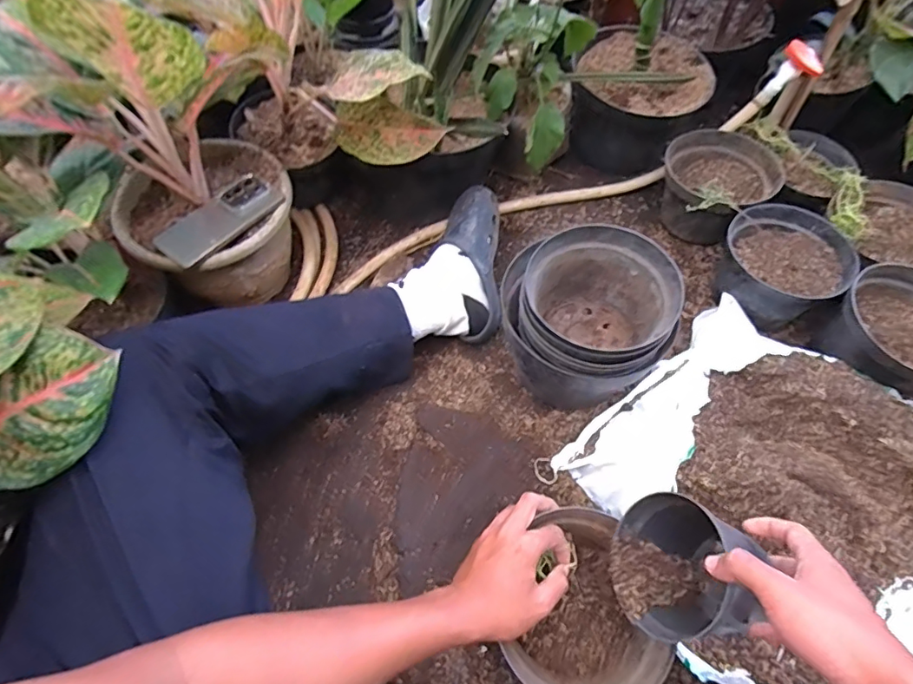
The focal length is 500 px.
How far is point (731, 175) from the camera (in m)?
0.810
